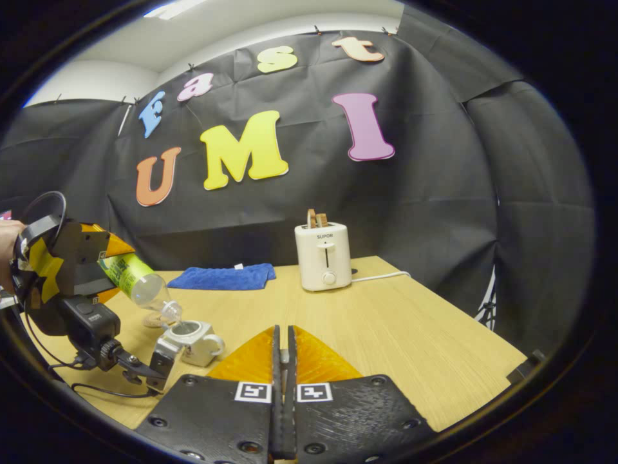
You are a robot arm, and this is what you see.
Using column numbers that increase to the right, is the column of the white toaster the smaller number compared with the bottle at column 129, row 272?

No

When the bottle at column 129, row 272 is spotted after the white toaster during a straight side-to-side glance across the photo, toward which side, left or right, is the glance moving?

Left

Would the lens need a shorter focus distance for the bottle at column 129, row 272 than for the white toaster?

Yes

